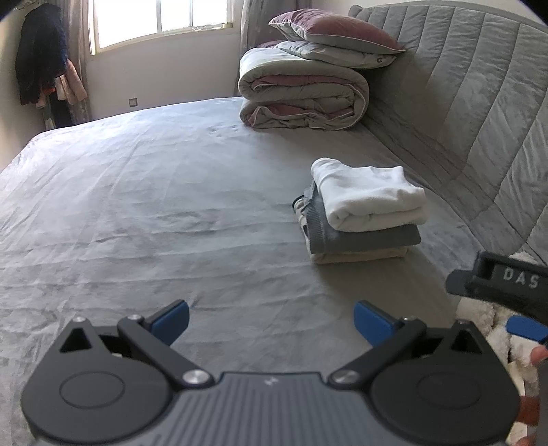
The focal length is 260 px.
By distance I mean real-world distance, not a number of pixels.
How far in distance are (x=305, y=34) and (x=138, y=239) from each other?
0.802 m

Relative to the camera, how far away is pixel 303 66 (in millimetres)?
723

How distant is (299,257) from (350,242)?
0.092 meters

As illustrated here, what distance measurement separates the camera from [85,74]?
1508mm

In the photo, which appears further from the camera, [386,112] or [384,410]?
[386,112]

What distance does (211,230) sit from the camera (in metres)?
0.463

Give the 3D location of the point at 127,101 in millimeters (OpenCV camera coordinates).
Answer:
(-1323, -1272, 1827)

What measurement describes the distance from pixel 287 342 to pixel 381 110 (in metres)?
0.882

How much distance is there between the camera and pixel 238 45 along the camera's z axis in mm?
1726

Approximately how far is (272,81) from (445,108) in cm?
56.8

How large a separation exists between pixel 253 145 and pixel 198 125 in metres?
0.310

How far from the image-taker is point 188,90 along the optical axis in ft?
6.286

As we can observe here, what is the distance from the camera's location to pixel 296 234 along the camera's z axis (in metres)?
0.459

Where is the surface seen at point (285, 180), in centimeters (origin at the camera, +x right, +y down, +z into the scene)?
(3.3, -13.9, 59.1)

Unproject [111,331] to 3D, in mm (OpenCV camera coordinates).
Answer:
(-62, 36, 81)

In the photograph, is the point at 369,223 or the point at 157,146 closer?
the point at 369,223

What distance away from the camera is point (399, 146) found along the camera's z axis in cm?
72.2

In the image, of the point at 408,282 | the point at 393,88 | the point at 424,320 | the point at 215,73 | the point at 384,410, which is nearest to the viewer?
the point at 384,410

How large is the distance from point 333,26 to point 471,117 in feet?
1.741

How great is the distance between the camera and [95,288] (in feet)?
1.150

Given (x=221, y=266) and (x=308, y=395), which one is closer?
(x=308, y=395)

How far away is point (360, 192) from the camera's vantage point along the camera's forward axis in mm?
343

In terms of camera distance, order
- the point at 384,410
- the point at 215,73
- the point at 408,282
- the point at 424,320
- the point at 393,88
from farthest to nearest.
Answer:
the point at 215,73
the point at 393,88
the point at 408,282
the point at 424,320
the point at 384,410
